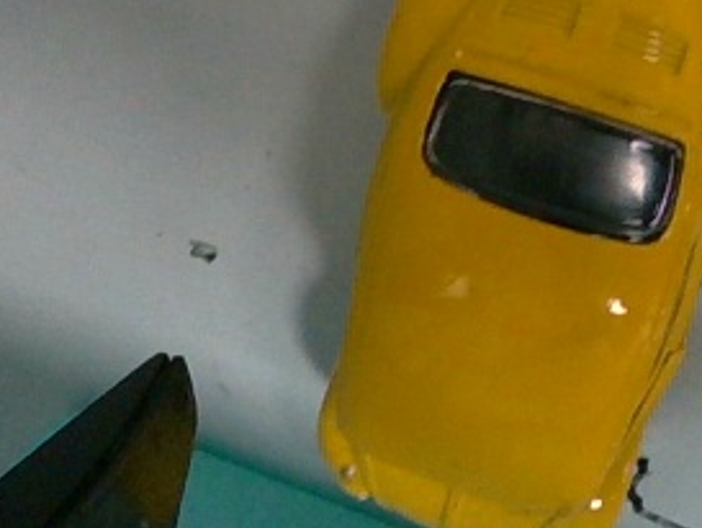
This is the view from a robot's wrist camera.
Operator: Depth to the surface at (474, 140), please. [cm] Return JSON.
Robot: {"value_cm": 10.6}
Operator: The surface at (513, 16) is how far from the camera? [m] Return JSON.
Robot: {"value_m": 0.103}
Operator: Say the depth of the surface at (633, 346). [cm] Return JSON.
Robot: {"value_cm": 10.7}
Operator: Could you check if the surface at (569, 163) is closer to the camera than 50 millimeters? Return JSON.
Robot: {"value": false}
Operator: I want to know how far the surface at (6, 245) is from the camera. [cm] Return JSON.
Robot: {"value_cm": 19.0}
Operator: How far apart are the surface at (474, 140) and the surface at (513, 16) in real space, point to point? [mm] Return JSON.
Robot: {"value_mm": 13}
